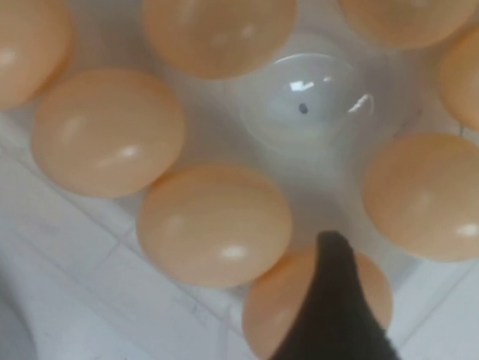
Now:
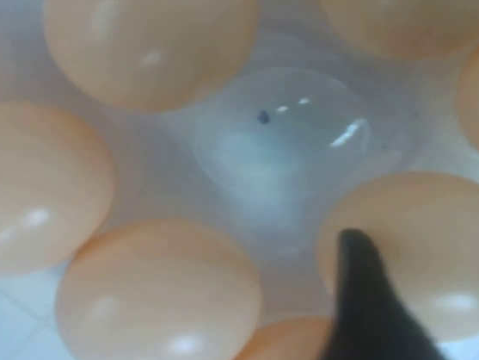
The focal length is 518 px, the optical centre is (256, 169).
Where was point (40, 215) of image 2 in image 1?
[134, 151]
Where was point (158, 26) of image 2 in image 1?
[228, 13]
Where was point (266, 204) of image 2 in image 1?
[293, 160]
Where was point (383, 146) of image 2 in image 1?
[386, 116]
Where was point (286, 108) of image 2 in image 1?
[312, 84]
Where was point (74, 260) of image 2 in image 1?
[151, 190]
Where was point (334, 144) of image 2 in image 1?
[348, 112]
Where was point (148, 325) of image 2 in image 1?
[209, 235]
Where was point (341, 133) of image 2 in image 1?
[353, 104]
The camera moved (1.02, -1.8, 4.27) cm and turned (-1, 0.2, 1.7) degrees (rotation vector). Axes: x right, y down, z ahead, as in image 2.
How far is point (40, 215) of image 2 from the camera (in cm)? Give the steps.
Match in image 1: (134, 151)
Lens distortion: small
Without the rotation = (134, 151) rotated by (1, -0.2, -1.7) degrees = (131, 146)
Parallax in x = 131 - 40 = 91 px
Pixels from centre = 131 - 256 = -125 px
Depth = (focal length × move right - pixels from centre × move ahead) / parallax = (518 × 1.02 - (-125) × 4.27) / 91 = (528.36 - (-533.75)) / 91 = 1062.11 / 91 = 11.7 cm
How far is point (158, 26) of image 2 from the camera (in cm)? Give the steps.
Match in image 1: (228, 13)
Lens distortion: small
Without the rotation = (228, 13) rotated by (1, -0.2, -1.7) degrees = (221, 4)
Parallax in x = 221 - 158 = 63 px
Pixels from centre = 221 - 256 = -35 px
Depth = (focal length × move right - pixels from centre × move ahead) / parallax = (518 × 1.02 - (-35) × 4.27) / 63 = (528.36 - (-149.45)) / 63 = 677.81 / 63 = 10.8 cm
